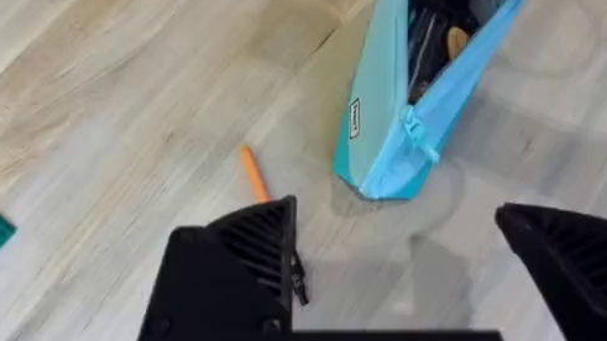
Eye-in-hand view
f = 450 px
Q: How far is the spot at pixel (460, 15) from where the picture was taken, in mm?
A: 418 mm.
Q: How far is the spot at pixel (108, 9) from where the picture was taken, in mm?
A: 450 mm.
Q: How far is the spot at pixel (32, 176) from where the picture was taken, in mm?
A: 400 mm.
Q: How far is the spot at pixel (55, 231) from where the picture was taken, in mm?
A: 386 mm.
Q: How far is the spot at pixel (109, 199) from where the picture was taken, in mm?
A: 395 mm.
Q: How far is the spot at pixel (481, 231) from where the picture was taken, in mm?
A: 391 mm.
